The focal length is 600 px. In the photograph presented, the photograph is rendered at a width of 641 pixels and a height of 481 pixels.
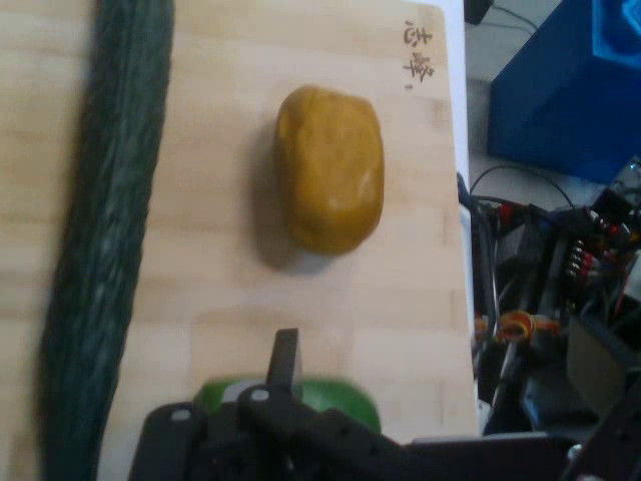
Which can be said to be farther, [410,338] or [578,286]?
[578,286]

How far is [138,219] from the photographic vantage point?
29.3 centimetres

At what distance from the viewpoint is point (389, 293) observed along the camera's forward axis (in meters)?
0.342

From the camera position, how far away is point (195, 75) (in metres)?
0.353

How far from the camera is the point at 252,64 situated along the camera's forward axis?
0.364 metres

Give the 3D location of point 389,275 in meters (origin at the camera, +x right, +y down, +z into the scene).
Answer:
(0.039, 0.020, 0.345)

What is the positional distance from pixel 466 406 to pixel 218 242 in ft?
0.533

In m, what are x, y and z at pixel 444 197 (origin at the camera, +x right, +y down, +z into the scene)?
(0.074, -0.025, 0.366)

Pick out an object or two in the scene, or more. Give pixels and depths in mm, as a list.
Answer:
- pepper (337, 397): 271 mm
- cucumber (99, 262): 277 mm

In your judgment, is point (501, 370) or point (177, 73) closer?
point (177, 73)

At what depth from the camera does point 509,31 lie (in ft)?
4.641

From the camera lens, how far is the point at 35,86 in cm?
32.9

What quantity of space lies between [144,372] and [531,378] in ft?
1.679

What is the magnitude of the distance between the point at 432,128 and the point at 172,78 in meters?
0.159

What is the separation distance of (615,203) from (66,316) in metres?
0.663

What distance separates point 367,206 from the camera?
1.004 ft

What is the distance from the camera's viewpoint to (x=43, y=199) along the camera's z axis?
0.313 metres
